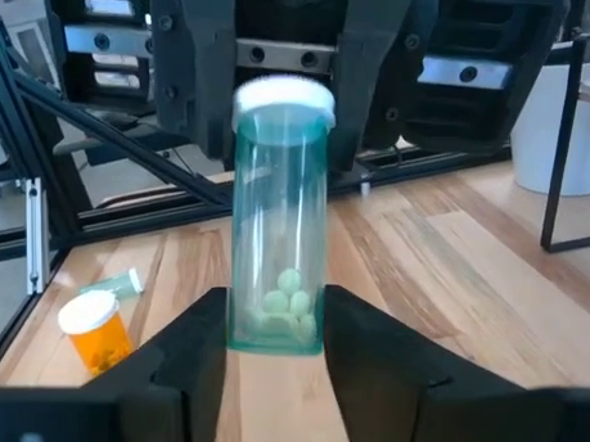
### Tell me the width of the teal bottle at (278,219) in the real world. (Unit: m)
0.02 m

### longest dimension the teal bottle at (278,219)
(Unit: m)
0.07 m

